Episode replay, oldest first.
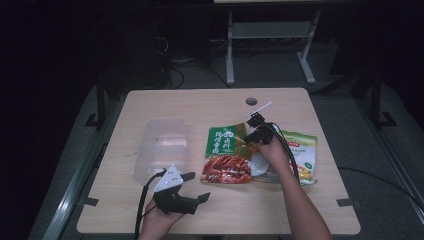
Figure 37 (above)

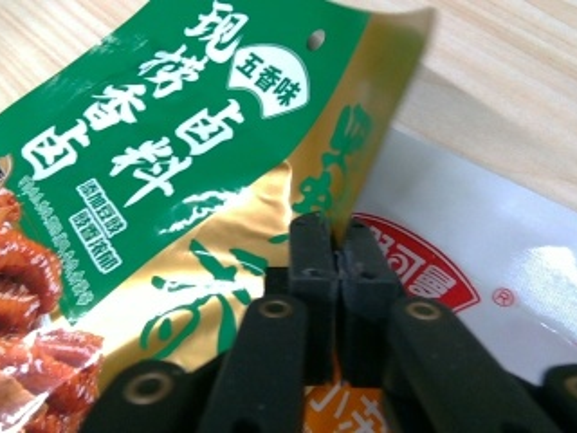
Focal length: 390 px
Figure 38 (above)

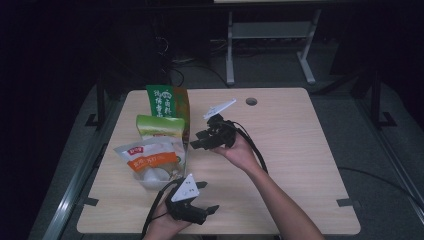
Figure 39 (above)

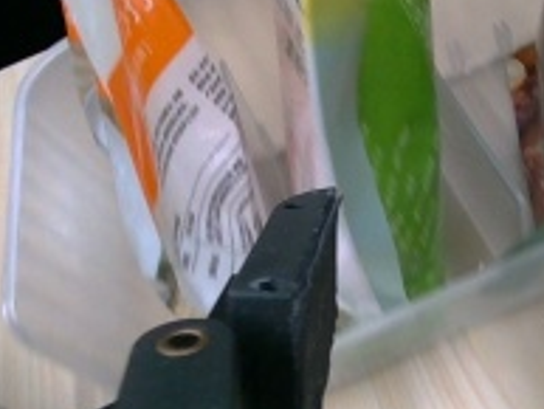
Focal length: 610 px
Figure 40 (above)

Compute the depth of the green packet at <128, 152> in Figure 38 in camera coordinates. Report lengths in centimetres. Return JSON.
{"value_cm": 13.7}
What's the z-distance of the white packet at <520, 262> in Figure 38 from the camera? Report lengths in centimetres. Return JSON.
{"value_cm": 12.4}
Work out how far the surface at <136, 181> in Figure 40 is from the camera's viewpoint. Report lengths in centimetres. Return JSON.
{"value_cm": 20.8}
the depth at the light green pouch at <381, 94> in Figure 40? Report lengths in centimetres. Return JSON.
{"value_cm": 15.9}
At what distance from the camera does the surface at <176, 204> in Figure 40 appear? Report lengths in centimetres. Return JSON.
{"value_cm": 19.8}
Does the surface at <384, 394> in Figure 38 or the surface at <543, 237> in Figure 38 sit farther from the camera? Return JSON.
{"value": "surface at <543, 237> in Figure 38"}
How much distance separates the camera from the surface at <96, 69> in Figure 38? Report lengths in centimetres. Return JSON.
{"value_cm": 16.1}
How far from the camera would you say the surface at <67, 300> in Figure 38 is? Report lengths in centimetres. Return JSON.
{"value_cm": 11.9}
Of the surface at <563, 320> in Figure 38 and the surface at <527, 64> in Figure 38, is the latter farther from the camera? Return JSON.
{"value": true}
